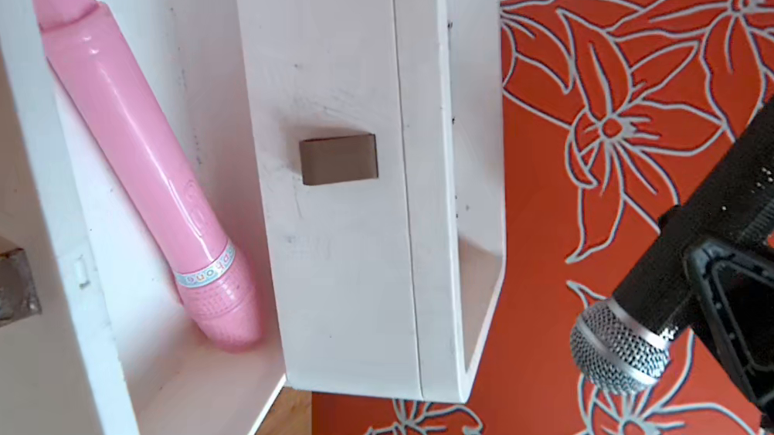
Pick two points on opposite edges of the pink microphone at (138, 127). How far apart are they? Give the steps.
Actual size: about 3.2 cm
Edge pixels: (101, 148), (163, 114)
Size in the image = sqrt((163 - 101)^2 + (148 - 114)^2) = 71 px
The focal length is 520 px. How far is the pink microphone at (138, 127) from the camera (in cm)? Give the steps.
Depth = focal length * actual size / size in the image = 520 * 3.2 / 71 = 23.4 cm
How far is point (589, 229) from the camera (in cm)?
77.4
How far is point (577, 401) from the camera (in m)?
0.745
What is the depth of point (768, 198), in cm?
26.6
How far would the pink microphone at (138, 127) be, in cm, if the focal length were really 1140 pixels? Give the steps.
Depth = focal length * actual size / size in the image = 1140 * 3.2 / 71 = 51.4 cm
